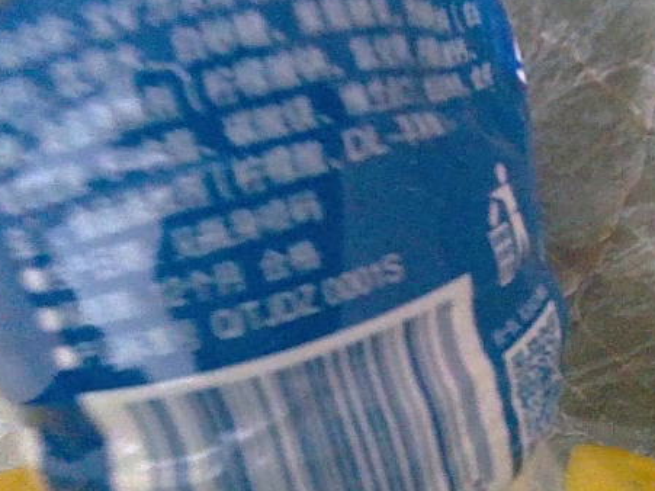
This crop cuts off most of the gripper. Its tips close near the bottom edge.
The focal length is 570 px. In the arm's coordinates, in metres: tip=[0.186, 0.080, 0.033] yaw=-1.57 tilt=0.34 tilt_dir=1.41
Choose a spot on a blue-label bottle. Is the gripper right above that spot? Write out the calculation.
Blue-label bottle: pixel (249, 231)
Spot straight below the gripper: (391, 397)
Offset right in the picture ≈ 0.000 m
Offset up in the picture ≈ 0.052 m
Picture right, in the arm's axes = (cos(yaw), sin(yaw)) = (cos(-1.57), sin(-1.57)) = (0.001, -1.000)
Picture up, in the arm's axes = (-sin(yaw), cos(yaw)) = (1.000, 0.001)
Move = offset right × picture right + offset up × picture up = 0.000 × (0.001, -1.000) + 0.052 × (1.000, 0.001) = (0.052, 0.000) m
Goal = tip + move = (0.186, 0.080) + (0.052, 0.000) = (0.238, 0.080) m
Length of the move = √(0.052² + 0.000²) = 0.052 m
Lined up (within 0.02 m)? 0.052 ≥ 0.02, so no
